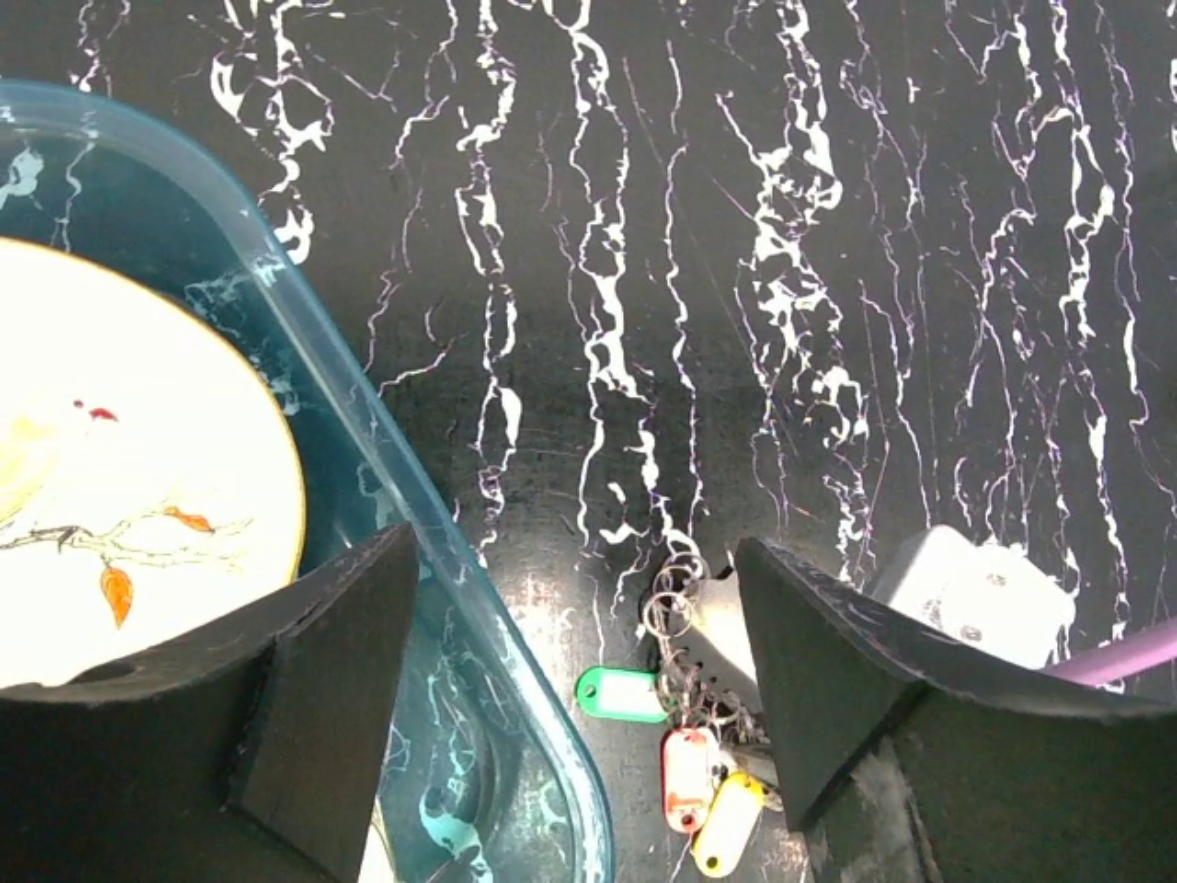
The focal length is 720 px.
How far should the jaws open to grab the green tag? Use a full sentence.
=> In reality, the green tag is 0.023 meters wide.
Actual length of the green tag, please. Use a full sentence.
=> The length of the green tag is about 0.042 meters.
Seen from the camera, which is farther off, the green tag or the white plate? Use a full sentence.
=> Between the green tag and the white plate, the more distant from the lens is the green tag.
